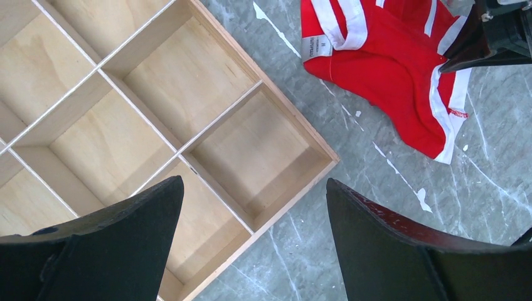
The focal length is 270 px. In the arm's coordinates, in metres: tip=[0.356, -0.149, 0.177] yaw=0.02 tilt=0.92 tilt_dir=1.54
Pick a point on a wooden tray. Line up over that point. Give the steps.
Wooden tray: at (133, 67)
Going straight down, the gripper lands at: (251, 171)
Error right in the image: about -0.130 m
Error up in the image: about 0.114 m
Image right, in the arm's axes = (cos(yaw), sin(yaw)) = (cos(0.02), sin(0.02)) = (1.000, 0.020)
Image up, in the arm's axes = (-sin(yaw), cos(yaw)) = (-0.020, 1.000)
Move = error right * image right + error up * image up = -0.130 * (1.000, 0.020) + 0.114 * (-0.020, 1.000) = (-0.132, 0.111) m
Target = tip + move = (0.356, -0.149) + (-0.132, 0.111) = (0.224, -0.038) m
Length of the move = sqrt((-0.132)^2 + 0.111^2) = 0.172 m
Lined up already (within 0.02 m)? 0.172 >= 0.02, so no
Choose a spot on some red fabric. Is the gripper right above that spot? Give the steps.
Red fabric: at (383, 71)
Going straight down, the gripper lands at: (251, 171)
Error right in the image: about 0.133 m
Error up in the image: about 0.105 m
Image right, in the arm's axes = (cos(yaw), sin(yaw)) = (cos(0.02), sin(0.02)) = (1.000, 0.020)
Image up, in the arm's axes = (-sin(yaw), cos(yaw)) = (-0.020, 1.000)
Move = error right * image right + error up * image up = 0.133 * (1.000, 0.020) + 0.105 * (-0.020, 1.000) = (0.131, 0.108) m
Target = tip + move = (0.356, -0.149) + (0.131, 0.108) = (0.487, -0.041) m
Length of the move = sqrt(0.131^2 + 0.108^2) = 0.170 m
Lined up (within 0.02 m)? 0.170 >= 0.02, so no
